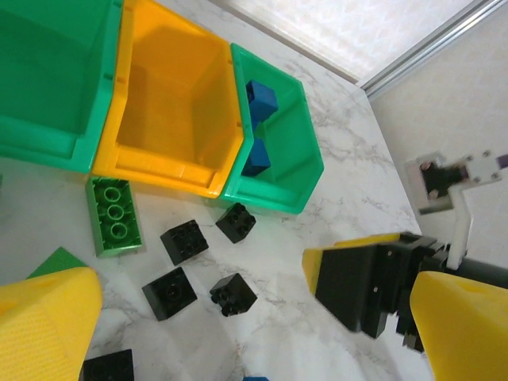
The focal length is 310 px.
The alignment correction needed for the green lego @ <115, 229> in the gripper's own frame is 11.8 cm to the left and 8.3 cm down.
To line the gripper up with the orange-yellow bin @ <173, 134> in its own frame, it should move 9.6 cm to the left and 4.6 cm down.
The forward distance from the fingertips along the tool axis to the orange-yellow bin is 26.5 cm.
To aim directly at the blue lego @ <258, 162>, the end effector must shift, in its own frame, down.
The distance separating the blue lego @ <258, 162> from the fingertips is 28.3 cm.
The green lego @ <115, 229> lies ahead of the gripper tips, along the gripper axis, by 13.7 cm.
